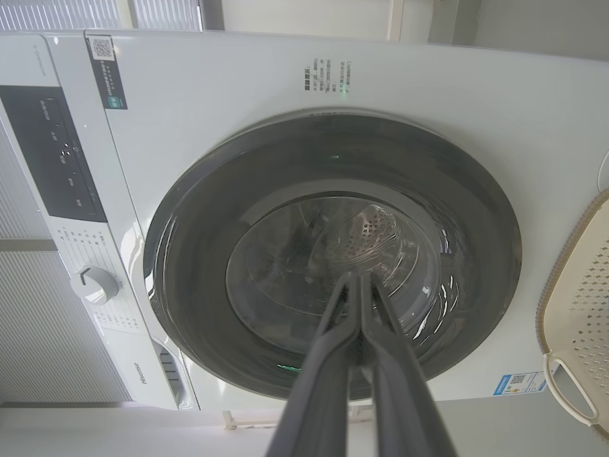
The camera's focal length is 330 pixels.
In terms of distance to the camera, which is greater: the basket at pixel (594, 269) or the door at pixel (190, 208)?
The basket.
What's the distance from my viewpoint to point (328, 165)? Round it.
Approximately 35 centimetres.
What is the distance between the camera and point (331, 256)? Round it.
Approximately 51 centimetres.
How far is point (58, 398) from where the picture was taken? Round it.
Approximately 232 centimetres.
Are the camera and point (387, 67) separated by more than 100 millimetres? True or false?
True.
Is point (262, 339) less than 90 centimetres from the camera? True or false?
True.
